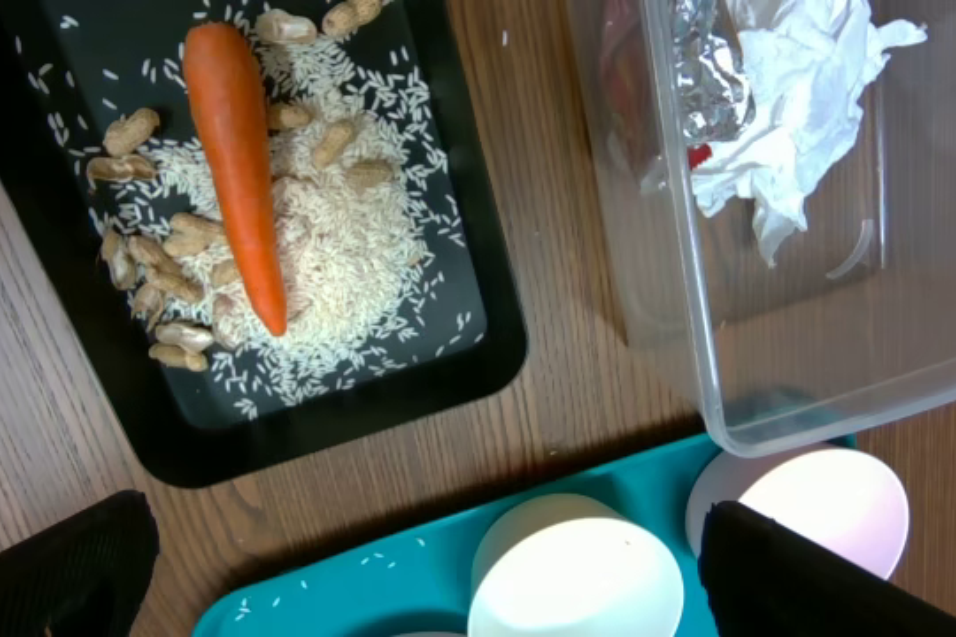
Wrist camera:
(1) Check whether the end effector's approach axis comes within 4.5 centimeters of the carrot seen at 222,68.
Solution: no
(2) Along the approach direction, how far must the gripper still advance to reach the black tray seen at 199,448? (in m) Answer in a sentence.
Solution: To be level with the black tray seen at 199,448, the gripper must still advance 0.160 meters.
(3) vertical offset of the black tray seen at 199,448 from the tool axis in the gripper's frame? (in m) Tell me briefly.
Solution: Go 0.113 meters down.
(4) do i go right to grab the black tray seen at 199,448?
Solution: no
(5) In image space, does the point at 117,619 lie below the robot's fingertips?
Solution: Yes.
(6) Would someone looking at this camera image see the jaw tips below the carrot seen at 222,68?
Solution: Yes.
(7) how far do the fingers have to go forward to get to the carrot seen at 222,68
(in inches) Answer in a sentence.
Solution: Ignoring sideways offset, the carrot seen at 222,68 is ahead of the fingertips along the tool axis by 7.0 inches.
